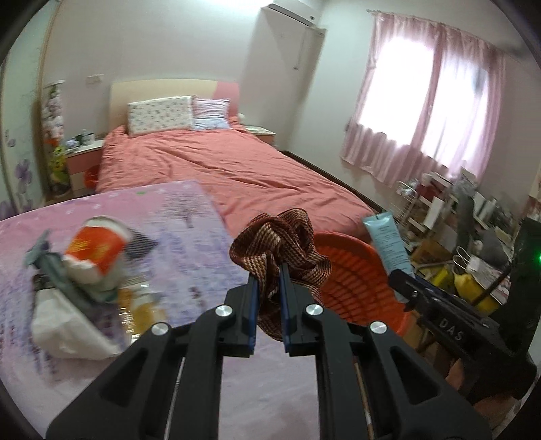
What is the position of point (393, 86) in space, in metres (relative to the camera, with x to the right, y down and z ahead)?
(1.419, -1.549, 1.691)

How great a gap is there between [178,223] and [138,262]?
0.368 ft

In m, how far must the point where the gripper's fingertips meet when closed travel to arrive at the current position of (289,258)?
0.02

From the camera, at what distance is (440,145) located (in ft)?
4.87

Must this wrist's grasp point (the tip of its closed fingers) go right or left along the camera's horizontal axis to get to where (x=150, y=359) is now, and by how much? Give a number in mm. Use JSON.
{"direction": "left", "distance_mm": 36}

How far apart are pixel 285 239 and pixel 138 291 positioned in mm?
193

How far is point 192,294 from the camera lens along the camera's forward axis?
24.9 cm

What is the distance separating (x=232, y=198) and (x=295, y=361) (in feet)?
2.75

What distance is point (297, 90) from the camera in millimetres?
2685

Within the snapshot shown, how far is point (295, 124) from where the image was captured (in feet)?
9.96

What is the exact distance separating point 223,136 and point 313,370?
195.5 cm

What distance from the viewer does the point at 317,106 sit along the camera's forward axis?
265.0cm

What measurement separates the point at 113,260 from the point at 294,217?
0.708 ft

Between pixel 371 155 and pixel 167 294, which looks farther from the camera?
pixel 371 155

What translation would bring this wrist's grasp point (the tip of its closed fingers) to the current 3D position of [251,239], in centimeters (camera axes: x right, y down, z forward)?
(-1.2, -2.3, 0.6)

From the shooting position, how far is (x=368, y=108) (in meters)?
2.04

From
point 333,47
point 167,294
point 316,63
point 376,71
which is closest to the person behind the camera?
point 167,294

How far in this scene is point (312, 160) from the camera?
9.756ft

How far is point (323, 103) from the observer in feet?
8.38

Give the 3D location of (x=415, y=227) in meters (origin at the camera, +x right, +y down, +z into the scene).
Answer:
(1.445, 0.061, 1.695)

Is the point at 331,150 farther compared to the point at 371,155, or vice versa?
the point at 331,150

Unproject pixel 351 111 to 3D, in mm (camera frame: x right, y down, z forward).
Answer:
(1055, -1425, 2274)

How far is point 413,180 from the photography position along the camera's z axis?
171.2 centimetres

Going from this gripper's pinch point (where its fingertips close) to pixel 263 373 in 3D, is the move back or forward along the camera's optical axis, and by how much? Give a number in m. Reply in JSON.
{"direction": "forward", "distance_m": 0.053}

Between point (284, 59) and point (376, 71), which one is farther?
point (284, 59)

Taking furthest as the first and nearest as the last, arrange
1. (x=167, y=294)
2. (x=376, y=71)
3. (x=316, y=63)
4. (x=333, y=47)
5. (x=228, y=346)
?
(x=316, y=63), (x=333, y=47), (x=376, y=71), (x=167, y=294), (x=228, y=346)

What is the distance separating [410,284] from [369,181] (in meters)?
2.53
